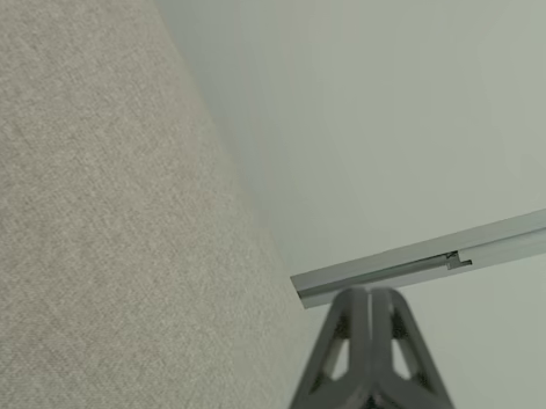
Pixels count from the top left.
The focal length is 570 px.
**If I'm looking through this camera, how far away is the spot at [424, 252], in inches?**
29.9 inches

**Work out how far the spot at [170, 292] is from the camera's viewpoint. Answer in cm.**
28.7 centimeters

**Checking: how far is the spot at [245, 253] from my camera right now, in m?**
0.388 meters

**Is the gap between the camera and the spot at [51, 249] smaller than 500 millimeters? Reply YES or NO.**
YES

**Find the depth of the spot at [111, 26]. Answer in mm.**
331 millimeters

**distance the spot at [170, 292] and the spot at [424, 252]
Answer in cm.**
53.9 centimeters

